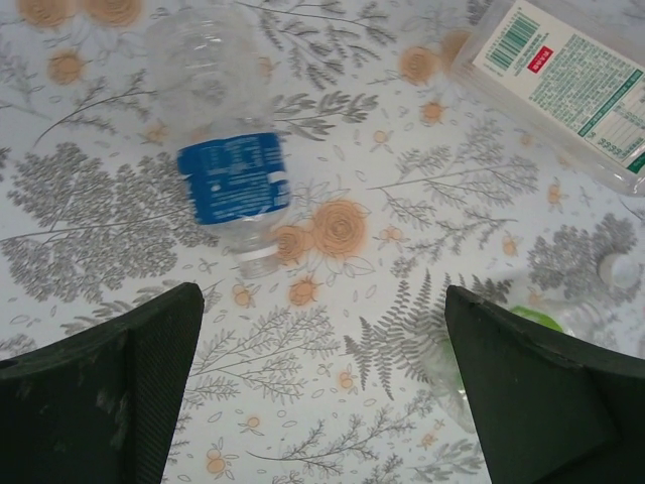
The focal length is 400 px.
In Hebrew reading order, which of the tall bottle seen at (203, 52) or the white cap seen at (619, 271) would be read last?

the tall bottle

If a push sent the white cap seen at (619, 271) sliding away from the tall bottle seen at (203, 52), which direction would it head from the camera's viewpoint, right or left?

right

Suppose the image is a map with north at the bottom. Is the white cap seen at (619, 271) north of the tall bottle seen at (203, 52)?

yes

